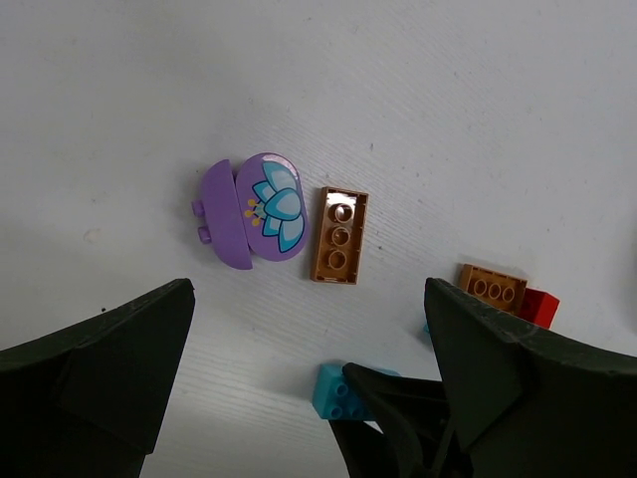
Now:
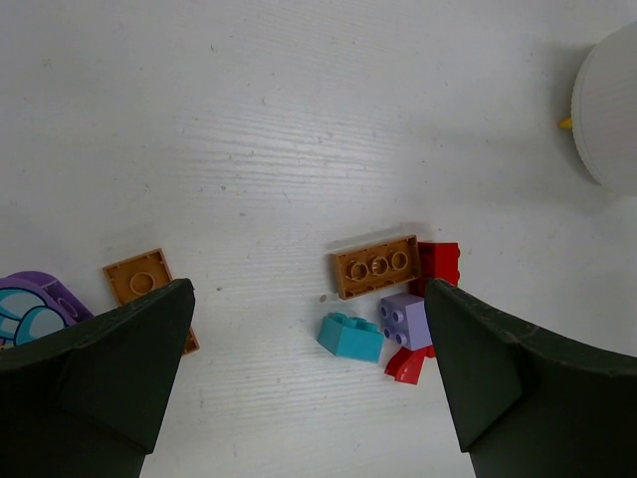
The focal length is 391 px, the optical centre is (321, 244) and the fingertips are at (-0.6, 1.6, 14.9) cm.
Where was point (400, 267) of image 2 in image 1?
[507, 299]
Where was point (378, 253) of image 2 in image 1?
[496, 280]
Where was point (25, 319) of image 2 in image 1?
[279, 193]
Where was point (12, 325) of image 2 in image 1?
[270, 193]
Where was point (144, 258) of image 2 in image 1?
[355, 195]
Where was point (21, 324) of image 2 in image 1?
[275, 195]
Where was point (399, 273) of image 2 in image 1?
[505, 304]
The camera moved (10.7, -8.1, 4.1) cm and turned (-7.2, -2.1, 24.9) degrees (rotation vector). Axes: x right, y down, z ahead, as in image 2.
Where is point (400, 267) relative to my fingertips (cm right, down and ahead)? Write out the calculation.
Same point in image 1: (507, 299)
Lens distortion: small
Without the rotation = (507, 299) rotated by (7.2, 2.1, -24.9) degrees = (521, 164)
Parallax in x = 521 − 400 = 121 px
Pixels from centre = 521 − 321 = 200 px
Depth = (focal length × move right − pixels from centre × move ahead) ÷ parallax = (391 × 10.7 − 200 × 4.1) ÷ 121 = (4183.7 − 820) ÷ 121 = 3363.7 ÷ 121 = 27.8 cm
Right of the camera = (x − centre x) × depth ÷ focal length = (400 − 321) × 27.8 ÷ 391 = 5.6 cm
Down from the camera = (y − centre y) × depth ÷ focal length = (267 − 244) × 27.8 ÷ 391 = 1.6 cm
From the fingertips = (right, down, depth) − fingertips = (5.6, 1.6, 27.8) − (-0.6, 1.6, 14.9) = (6.2, 0.0, 12.9) cm
Between the fingers? no
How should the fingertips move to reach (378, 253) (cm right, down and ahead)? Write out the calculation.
Same point in image 1: (496, 280)
Lens distortion: small
Without the rotation = (496, 280) rotated by (7.2, 2.1, -24.9) degrees = (503, 150)
Parallax in x = 503 − 378 = 125 px
Pixels from centre = 503 − 321 = 182 px
Depth = (focal length × move right − pixels from centre × move ahead) ÷ parallax = (391 × 10.7 − 182 × 4.1) ÷ 125 = (4183.7 − 746.2) ÷ 125 = 3437.5 ÷ 125 = 27.5 cm
Right of the camera = (x − centre x) × depth ÷ focal length = (378 − 321) × 27.5 ÷ 391 = 4.0 cm
Down from the camera = (y − centre y) × depth ÷ focal length = (253 − 244) × 27.5 ÷ 391 = 0.6 cm
From the fingertips = (right, down, depth) − fingertips = (4.0, 0.6, 27.5) − (-0.6, 1.6, 14.9) = (4.6, -1.0, 12.6) cm
Between the fingers? no
